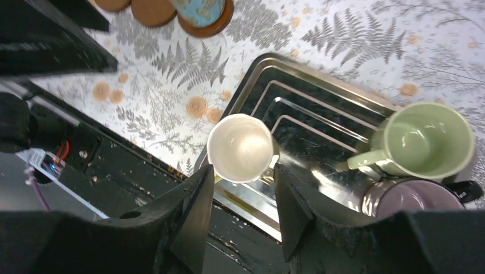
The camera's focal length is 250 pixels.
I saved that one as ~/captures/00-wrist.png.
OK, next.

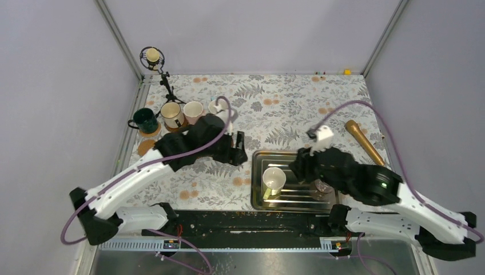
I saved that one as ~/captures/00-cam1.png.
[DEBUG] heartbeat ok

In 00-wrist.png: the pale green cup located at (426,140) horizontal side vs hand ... right
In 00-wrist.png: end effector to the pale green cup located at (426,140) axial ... 0.136 meters
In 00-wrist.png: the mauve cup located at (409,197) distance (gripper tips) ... 0.237 meters
